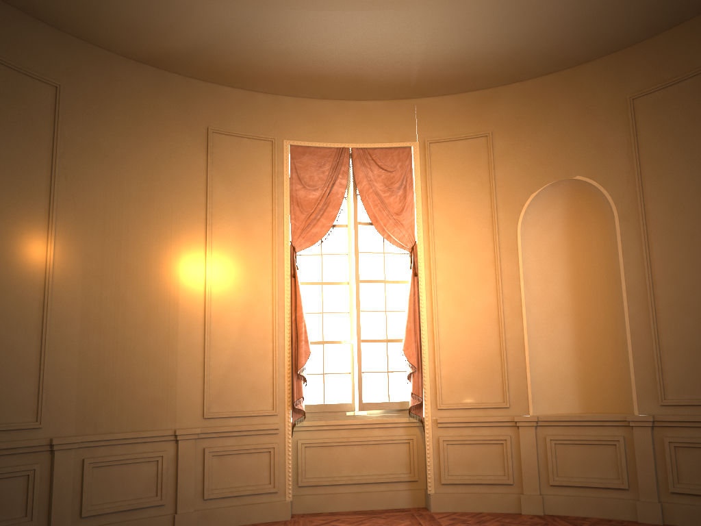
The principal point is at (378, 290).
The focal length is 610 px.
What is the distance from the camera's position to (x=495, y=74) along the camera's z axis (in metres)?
6.11

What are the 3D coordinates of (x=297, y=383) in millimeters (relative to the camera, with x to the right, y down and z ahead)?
(-784, 898, 5872)

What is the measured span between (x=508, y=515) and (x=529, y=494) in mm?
277

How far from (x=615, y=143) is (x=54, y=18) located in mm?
4988

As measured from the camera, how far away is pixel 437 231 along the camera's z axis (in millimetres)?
6281

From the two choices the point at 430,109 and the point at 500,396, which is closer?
the point at 500,396

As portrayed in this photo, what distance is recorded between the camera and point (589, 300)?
6.08 metres

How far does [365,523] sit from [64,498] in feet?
8.08

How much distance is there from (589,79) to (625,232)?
1.58 metres

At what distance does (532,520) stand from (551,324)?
1896 mm

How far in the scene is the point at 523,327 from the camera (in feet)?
19.4

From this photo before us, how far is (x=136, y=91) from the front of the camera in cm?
561

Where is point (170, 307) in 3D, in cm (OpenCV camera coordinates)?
(-189, 15, 552)

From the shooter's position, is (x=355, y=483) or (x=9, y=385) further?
(x=355, y=483)

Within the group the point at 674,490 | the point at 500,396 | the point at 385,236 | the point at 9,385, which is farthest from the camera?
the point at 385,236

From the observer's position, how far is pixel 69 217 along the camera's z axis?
16.4ft

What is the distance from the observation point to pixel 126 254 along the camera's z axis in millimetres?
5330

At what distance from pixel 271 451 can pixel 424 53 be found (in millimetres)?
4007

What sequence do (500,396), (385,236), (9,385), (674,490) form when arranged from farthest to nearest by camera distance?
1. (385,236)
2. (500,396)
3. (674,490)
4. (9,385)

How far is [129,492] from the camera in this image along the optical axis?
5.07 meters

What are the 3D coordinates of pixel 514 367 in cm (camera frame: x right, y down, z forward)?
(132, 74, 588)

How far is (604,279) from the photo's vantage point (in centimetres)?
598

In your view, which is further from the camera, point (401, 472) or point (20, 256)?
point (401, 472)
